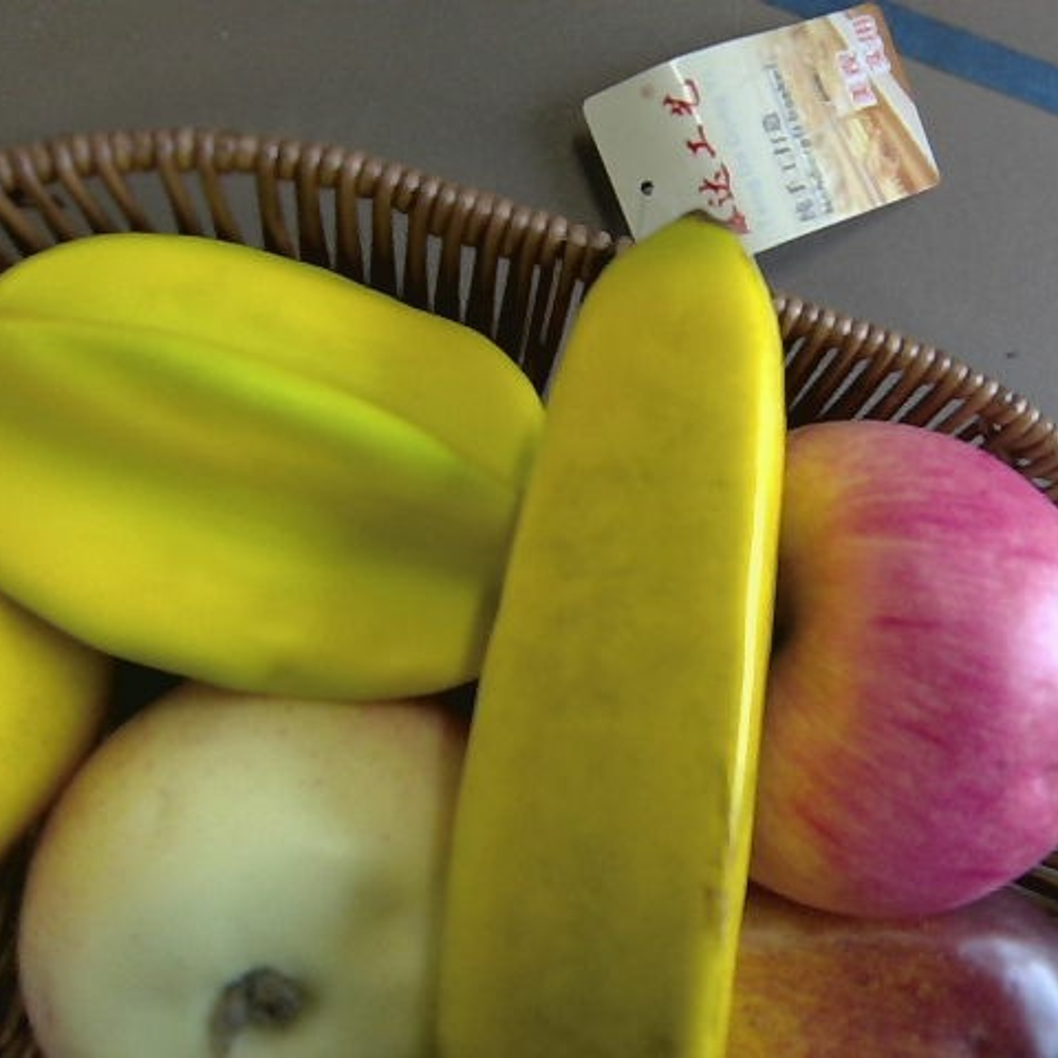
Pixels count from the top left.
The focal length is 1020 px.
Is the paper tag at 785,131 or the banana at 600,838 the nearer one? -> The banana.
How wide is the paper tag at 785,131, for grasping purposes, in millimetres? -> 43 millimetres.
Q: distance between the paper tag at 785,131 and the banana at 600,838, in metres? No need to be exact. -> 0.16 metres.
